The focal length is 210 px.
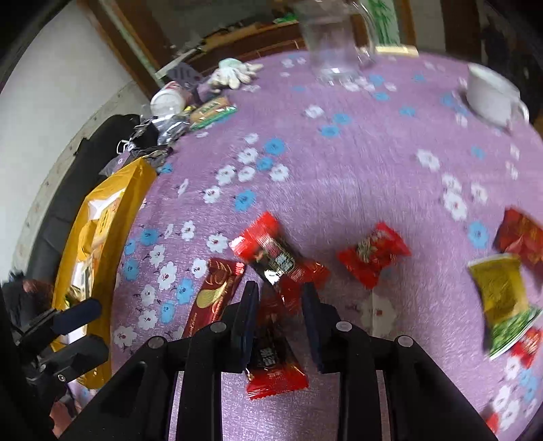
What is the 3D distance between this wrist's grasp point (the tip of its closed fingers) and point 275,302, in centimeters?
0.9

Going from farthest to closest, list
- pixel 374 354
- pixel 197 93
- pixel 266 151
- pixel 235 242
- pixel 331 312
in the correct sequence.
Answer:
pixel 197 93
pixel 266 151
pixel 235 242
pixel 331 312
pixel 374 354

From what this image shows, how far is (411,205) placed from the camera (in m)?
0.133

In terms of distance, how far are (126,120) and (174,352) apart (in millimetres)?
1611

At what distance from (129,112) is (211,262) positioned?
6.037 feet

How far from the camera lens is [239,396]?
0.107 metres

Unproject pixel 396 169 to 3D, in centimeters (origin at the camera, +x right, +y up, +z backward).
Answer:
(10.2, 5.5, -15.2)

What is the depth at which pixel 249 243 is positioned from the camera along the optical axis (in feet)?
0.463

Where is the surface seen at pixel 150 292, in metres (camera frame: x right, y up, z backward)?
(-0.121, -0.056, -0.168)

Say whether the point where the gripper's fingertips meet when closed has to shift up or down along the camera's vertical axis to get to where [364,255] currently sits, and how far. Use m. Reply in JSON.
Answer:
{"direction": "up", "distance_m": 0.023}

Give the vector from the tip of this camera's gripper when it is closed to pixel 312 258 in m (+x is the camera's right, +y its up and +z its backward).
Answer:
(0.023, 0.020, -0.011)

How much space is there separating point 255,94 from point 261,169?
214mm

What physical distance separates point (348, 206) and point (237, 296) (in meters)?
0.106

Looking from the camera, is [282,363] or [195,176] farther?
[195,176]

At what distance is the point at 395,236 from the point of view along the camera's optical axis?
119mm

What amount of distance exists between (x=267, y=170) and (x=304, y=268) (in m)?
0.111

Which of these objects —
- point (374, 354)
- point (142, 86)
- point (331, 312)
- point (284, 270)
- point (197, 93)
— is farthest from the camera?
point (142, 86)

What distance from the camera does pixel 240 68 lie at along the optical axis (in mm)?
363

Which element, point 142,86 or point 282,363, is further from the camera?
point 142,86

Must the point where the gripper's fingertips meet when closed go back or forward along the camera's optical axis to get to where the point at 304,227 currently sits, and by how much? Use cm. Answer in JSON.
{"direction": "forward", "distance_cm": 2.5}

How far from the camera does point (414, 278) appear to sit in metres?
0.110

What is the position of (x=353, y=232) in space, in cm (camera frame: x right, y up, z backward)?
(5.3, 0.1, -14.0)

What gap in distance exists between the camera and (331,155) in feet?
0.591

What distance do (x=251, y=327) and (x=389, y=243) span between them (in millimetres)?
92

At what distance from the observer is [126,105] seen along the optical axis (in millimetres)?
1131

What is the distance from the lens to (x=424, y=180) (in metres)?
0.138

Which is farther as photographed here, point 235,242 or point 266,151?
point 266,151
